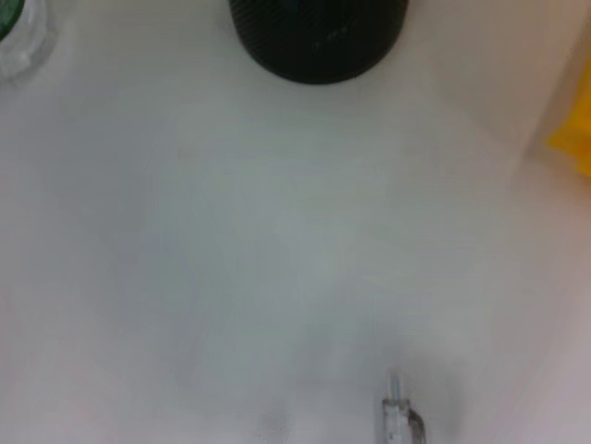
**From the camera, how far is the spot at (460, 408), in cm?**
It's about 22.2 cm away.

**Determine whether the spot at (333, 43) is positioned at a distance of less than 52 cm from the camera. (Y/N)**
Y

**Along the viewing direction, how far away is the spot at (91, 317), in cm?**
I'd say 23.4 cm.

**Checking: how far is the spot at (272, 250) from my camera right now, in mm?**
237 mm.

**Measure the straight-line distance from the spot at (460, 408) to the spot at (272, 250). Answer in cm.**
Around 9.8 cm.

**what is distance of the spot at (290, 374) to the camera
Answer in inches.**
Looks like 8.9 in.

